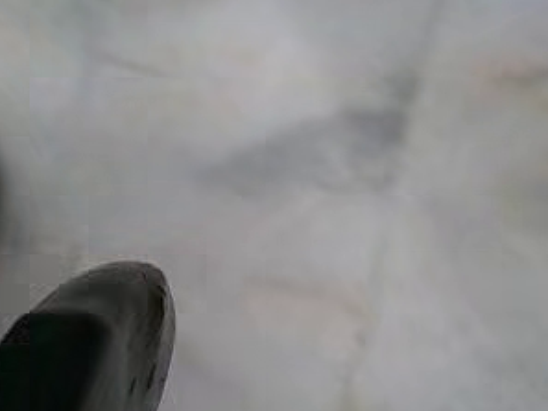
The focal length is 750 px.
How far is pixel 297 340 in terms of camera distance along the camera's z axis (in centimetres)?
63.8

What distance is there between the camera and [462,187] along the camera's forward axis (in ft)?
2.142

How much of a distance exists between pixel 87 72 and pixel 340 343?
1.194 ft

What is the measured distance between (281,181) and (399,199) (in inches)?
4.13

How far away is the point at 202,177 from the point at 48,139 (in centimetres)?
16.7

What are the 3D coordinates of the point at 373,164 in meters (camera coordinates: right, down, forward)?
(0.088, -0.034, 0.665)

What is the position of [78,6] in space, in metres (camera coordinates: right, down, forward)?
(-0.198, -0.200, 0.777)

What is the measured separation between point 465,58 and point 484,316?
230mm

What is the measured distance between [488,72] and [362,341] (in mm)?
262

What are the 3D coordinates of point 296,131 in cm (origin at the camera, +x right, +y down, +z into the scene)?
(2.0, -6.5, 68.4)

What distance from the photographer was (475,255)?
2.100ft

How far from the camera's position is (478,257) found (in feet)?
2.098

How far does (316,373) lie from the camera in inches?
24.45

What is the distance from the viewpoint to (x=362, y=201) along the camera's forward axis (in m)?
0.658

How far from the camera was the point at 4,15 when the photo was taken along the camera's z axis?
0.794m

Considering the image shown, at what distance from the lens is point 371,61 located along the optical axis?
0.695 metres

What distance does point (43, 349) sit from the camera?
0.067 m
